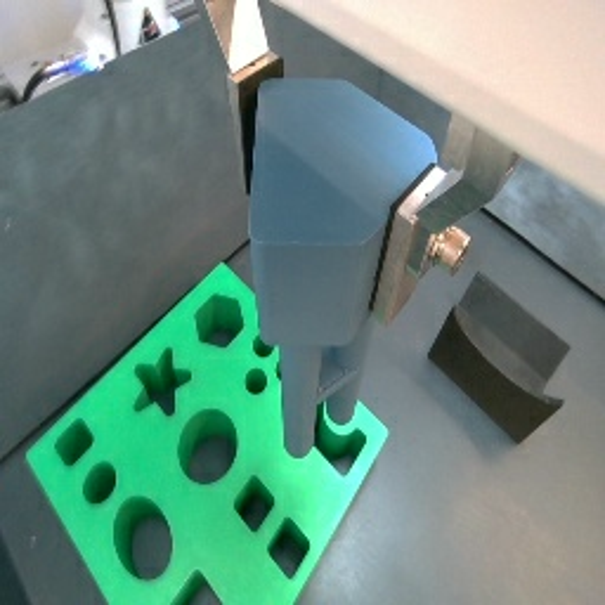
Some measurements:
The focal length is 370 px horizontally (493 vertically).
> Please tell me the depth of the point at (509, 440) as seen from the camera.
The scene depth at the point at (509, 440) is 41.1 centimetres.
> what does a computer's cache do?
It keeps frequently used data close at hand so it can be accessed faster.
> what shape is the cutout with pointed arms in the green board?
a five-pointed star
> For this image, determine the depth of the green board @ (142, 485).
The green board @ (142, 485) has a depth from the camera of 31.8 centimetres.
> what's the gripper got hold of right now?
a blue-grey block with prongs
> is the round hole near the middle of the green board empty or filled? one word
Empty
